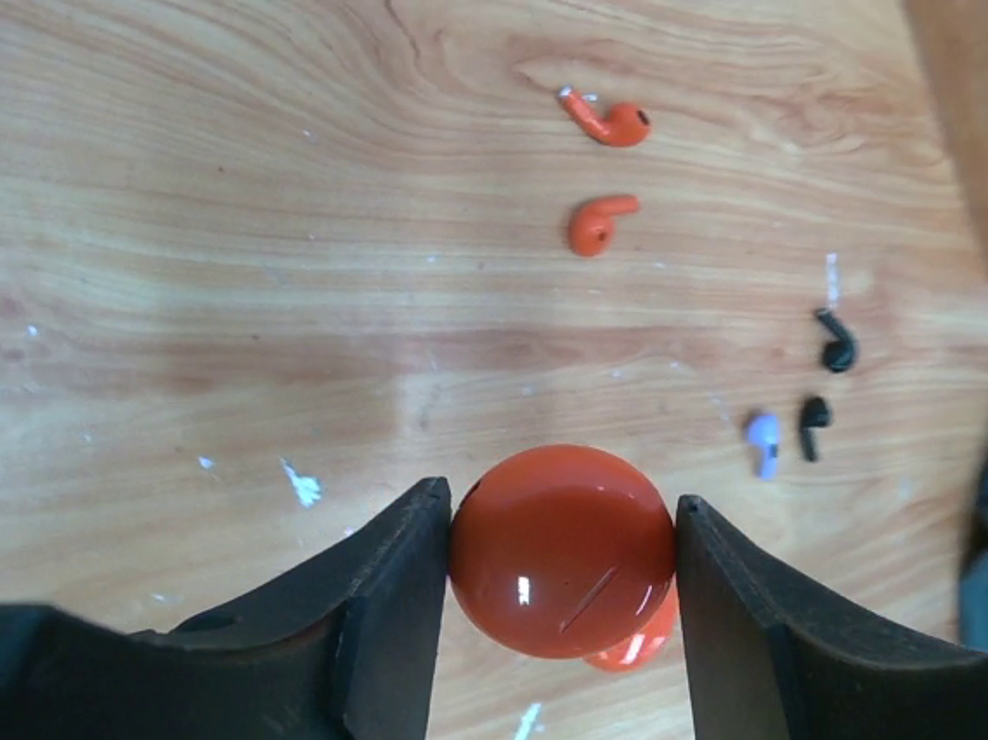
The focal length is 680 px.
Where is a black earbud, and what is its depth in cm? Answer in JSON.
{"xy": [841, 350], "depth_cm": 32.2}
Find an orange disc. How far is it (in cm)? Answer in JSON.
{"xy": [564, 532], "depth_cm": 13.5}
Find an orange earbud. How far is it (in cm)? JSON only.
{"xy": [626, 125], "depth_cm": 23.1}
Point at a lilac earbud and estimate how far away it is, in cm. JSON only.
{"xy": [765, 432], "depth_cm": 29.9}
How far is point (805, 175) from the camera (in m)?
0.30
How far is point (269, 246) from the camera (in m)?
0.19
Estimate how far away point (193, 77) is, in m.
0.17
